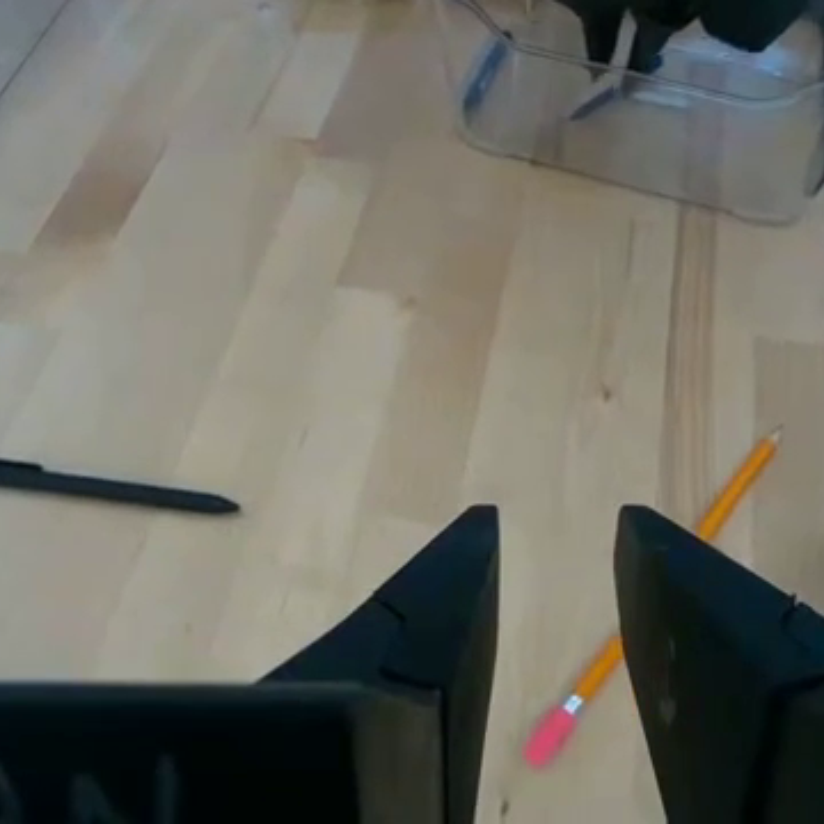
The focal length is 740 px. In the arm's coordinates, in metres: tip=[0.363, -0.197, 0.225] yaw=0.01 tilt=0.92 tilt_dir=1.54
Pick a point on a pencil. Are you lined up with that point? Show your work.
Pencil: at (555, 731)
Going straight down, the gripper lands at: (493, 764)
Offset right in the picture ≈ 0.025 m
Offset up in the picture ≈ 0.012 m
Picture right, in the arm's axes = (cos(yaw), sin(yaw)) = (cos(0.01), sin(0.01)) = (1.000, 0.010)
Picture up, in the arm's axes = (-sin(yaw), cos(yaw)) = (-0.010, 1.000)
Move = offset right × picture right + offset up × picture up = 0.025 × (1.000, 0.010) + 0.012 × (-0.010, 1.000) = (0.025, 0.012) m
Target = tip + move = (0.363, -0.197) + (0.025, 0.012) = (0.388, -0.185) m
Distance to move = √(0.025² + 0.012²) = 0.028 m
Lined up (within 0.02 m)? 0.028 ≥ 0.02, so no
